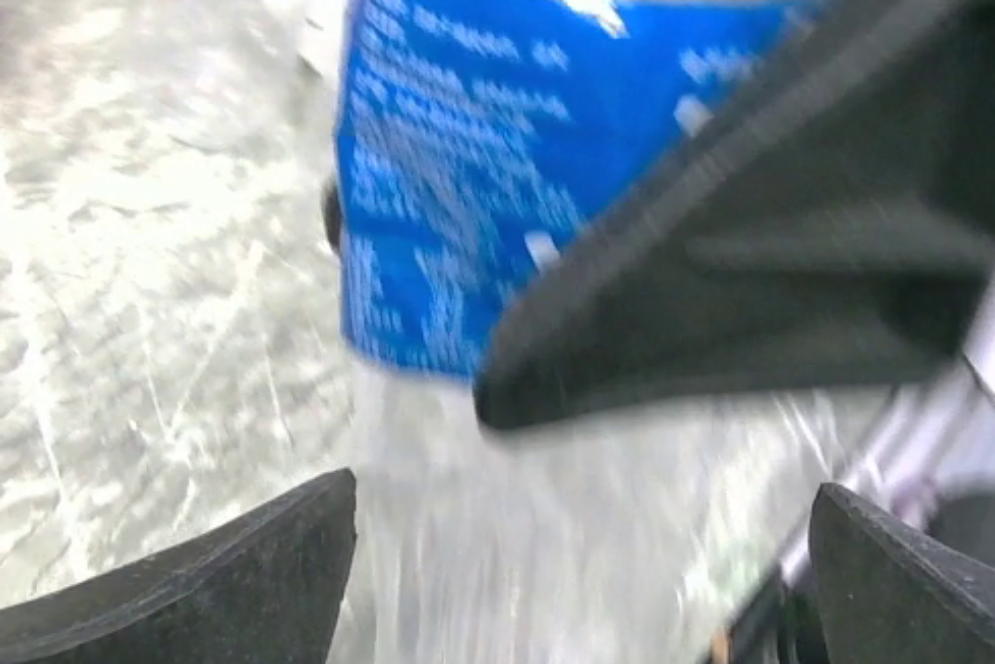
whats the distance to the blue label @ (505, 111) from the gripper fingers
3.0 inches.
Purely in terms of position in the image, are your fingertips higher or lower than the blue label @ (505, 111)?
Lower.
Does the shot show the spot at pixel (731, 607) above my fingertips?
No.
